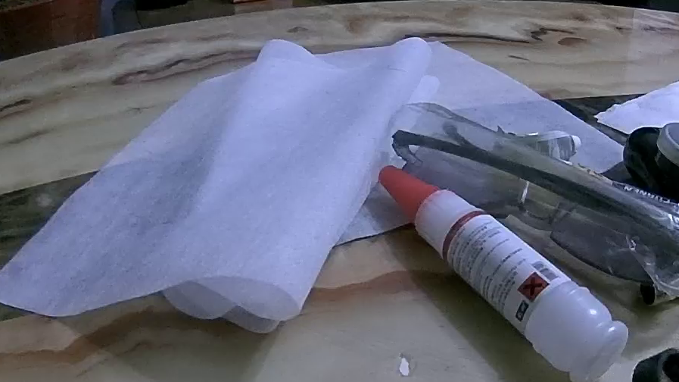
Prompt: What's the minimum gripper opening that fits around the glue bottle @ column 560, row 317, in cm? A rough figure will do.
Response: 2 cm

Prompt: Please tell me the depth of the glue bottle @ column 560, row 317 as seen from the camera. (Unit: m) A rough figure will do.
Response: 0.16 m

